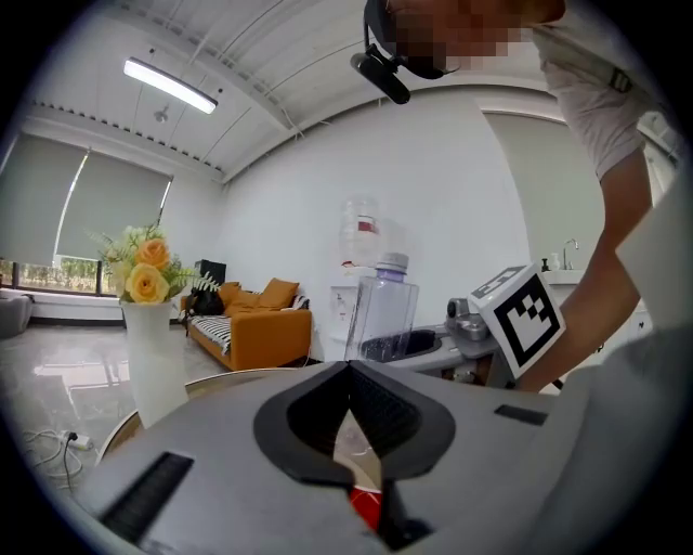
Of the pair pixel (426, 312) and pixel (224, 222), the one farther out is pixel (224, 222).
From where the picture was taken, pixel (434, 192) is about 105 cm away.
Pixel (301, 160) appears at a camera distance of 174 cm.
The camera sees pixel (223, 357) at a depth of 91 cm.
